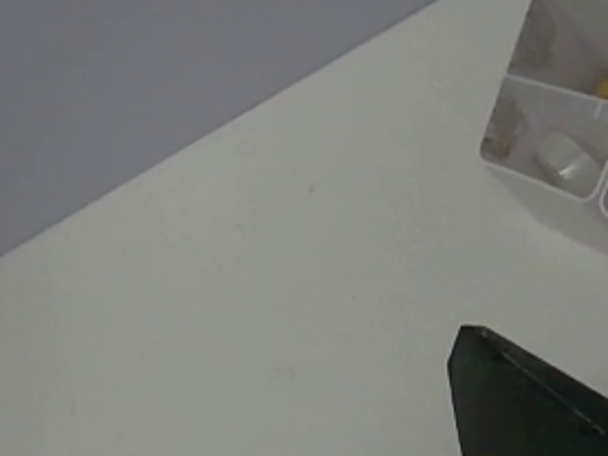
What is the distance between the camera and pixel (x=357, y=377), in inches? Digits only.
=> 23.2
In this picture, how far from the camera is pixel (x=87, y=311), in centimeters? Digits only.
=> 84.7
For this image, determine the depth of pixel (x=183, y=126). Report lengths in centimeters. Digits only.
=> 87.4
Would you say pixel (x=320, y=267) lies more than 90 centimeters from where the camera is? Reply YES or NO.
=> NO
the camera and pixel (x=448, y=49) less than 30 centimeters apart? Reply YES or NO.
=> NO
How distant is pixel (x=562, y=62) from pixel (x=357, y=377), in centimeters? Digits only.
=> 24.0
